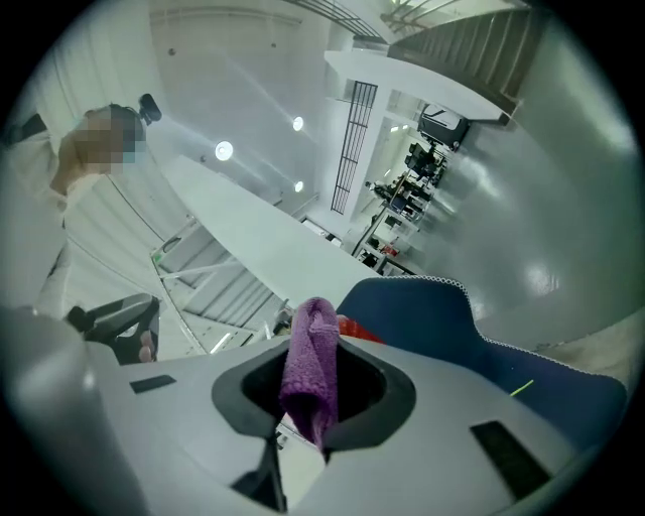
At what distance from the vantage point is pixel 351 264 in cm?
51.4

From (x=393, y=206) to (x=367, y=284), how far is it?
352.1 centimetres

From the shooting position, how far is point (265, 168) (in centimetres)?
476.0

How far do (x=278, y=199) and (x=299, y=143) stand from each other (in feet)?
7.681

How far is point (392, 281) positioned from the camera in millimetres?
339

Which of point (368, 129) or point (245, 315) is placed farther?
point (368, 129)

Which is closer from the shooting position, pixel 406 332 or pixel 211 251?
pixel 406 332

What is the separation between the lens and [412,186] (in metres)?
2.947

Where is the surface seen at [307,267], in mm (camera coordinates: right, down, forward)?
(-39, 22, 507)

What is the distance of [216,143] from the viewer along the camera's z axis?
2.971 metres

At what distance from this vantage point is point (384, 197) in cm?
333.0

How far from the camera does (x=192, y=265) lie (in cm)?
101.7

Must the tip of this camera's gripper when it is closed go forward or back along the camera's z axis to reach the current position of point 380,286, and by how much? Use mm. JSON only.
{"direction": "forward", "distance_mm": 244}

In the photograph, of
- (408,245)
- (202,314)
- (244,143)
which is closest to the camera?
(202,314)

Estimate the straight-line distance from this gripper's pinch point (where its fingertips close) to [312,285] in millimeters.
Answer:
378

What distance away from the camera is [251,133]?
351.3cm

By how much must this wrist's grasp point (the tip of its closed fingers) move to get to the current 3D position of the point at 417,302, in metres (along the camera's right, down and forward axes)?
(0.215, 0.036, 0.178)

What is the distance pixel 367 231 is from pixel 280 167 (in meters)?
4.909

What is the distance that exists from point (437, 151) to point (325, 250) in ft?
16.243

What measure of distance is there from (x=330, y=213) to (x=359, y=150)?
125.72 inches

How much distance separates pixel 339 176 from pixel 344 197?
3.077ft

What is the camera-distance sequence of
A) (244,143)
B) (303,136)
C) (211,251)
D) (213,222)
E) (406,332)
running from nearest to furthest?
(406,332) < (213,222) < (211,251) < (244,143) < (303,136)

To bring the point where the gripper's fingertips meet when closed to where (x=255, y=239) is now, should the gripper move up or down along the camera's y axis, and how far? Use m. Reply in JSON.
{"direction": "up", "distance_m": 0.135}

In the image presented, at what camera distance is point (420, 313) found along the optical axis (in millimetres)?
275

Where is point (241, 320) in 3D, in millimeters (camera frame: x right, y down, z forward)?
(-756, 582, 1333)

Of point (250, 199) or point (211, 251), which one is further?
point (211, 251)

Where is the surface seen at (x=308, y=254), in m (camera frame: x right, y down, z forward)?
(-0.037, -0.023, 0.527)
